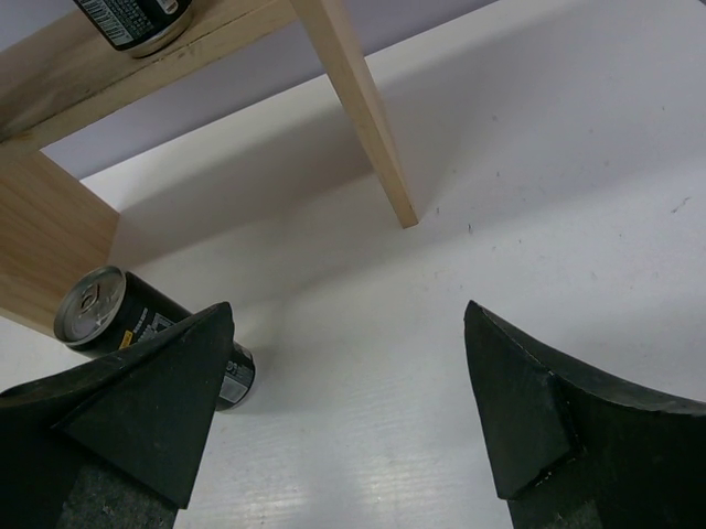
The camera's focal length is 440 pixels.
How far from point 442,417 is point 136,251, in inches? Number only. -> 17
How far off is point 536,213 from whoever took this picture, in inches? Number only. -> 14
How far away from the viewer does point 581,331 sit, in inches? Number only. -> 11
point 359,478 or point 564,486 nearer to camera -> point 564,486
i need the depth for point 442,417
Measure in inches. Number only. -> 11
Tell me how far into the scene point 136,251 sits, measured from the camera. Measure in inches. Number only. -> 21
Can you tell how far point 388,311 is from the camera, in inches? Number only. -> 14
